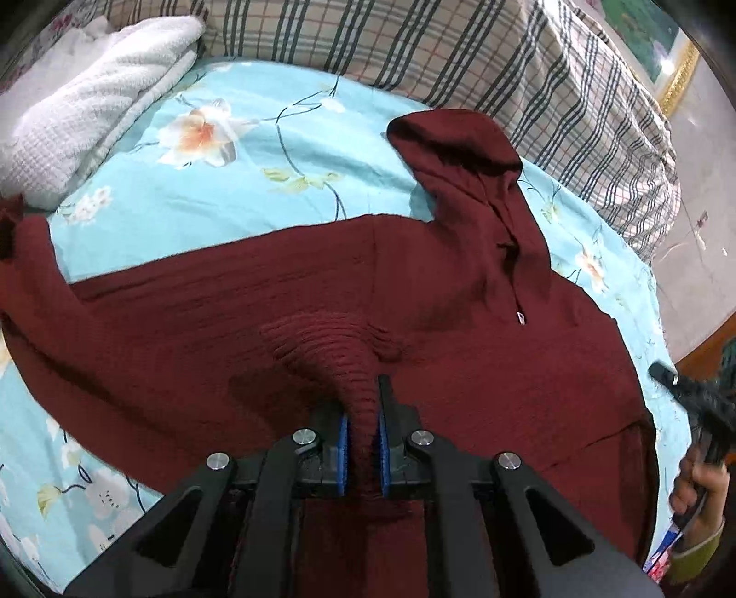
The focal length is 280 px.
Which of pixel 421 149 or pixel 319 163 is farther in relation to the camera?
pixel 421 149

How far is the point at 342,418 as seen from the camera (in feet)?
0.301

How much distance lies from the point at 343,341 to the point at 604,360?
0.960 feet

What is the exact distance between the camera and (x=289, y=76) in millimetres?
264

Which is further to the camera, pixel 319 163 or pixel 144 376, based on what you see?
pixel 319 163

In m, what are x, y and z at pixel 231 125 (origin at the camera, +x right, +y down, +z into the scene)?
(-0.126, -0.176, 0.210)

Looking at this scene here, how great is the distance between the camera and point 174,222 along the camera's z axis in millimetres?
155

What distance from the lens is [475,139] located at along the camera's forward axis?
0.282m

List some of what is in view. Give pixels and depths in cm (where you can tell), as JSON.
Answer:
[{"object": "plaid cover", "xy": [461, 49]}, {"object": "light blue floral bedsheet", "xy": [240, 152], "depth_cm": 21.0}, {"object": "sleeve", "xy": [330, 348], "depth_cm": 11.4}, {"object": "dark red knit hoodie", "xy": [461, 348], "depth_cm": 18.5}, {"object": "folded white towel", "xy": [88, 101]}]

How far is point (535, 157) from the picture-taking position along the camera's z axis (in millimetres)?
382

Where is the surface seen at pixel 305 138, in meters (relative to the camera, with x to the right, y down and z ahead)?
(-0.055, -0.164, 0.233)

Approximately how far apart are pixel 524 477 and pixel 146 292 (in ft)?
0.604

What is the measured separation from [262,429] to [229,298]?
71 mm

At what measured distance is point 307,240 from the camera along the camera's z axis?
0.181 metres

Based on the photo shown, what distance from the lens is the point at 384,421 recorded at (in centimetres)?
8.9

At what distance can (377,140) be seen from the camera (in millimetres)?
277

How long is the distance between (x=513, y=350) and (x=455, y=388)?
0.232 feet

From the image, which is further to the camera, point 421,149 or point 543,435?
point 421,149
